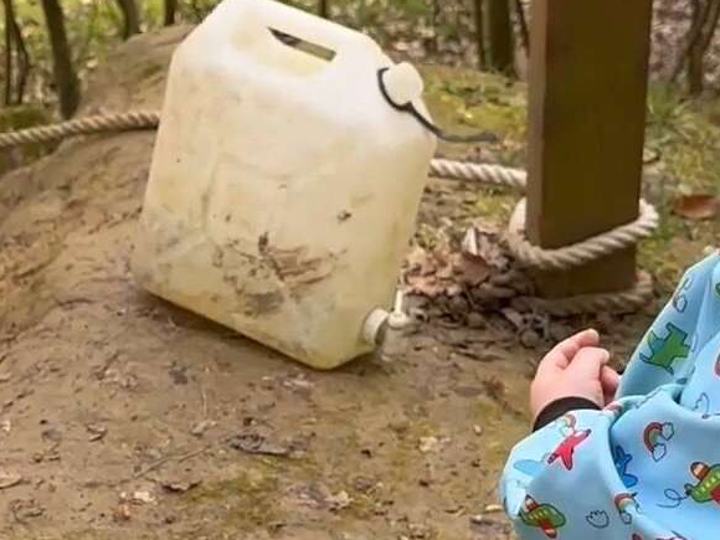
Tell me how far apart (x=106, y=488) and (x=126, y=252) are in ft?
2.95

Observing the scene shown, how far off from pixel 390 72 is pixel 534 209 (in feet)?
1.63

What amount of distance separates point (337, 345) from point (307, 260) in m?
0.20

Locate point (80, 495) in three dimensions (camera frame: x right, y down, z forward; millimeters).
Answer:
(-537, 435, 3138)

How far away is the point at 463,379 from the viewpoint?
3.60 meters

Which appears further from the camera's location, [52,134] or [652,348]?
[52,134]

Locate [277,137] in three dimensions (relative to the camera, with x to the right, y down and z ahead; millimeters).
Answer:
(-170, -272, 3402)

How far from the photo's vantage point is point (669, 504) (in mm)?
1409

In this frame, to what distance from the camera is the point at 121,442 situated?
129 inches

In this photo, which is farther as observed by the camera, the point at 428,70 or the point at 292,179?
the point at 428,70

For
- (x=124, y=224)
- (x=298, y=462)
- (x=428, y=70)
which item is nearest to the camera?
(x=298, y=462)

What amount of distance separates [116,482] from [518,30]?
430 centimetres

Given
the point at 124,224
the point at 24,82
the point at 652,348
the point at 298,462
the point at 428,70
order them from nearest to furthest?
the point at 652,348, the point at 298,462, the point at 124,224, the point at 428,70, the point at 24,82

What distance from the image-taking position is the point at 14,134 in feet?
15.7

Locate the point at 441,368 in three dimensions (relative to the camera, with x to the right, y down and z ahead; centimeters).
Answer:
(18, 21, 362)

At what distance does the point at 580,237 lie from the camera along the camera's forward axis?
12.1 ft

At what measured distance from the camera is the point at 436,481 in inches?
128

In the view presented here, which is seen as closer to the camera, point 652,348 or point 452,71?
point 652,348

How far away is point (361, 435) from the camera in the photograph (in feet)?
11.1

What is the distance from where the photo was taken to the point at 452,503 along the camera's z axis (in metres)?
3.20

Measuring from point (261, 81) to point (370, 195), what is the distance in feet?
1.06

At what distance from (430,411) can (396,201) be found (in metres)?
0.44

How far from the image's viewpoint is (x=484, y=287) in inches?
150
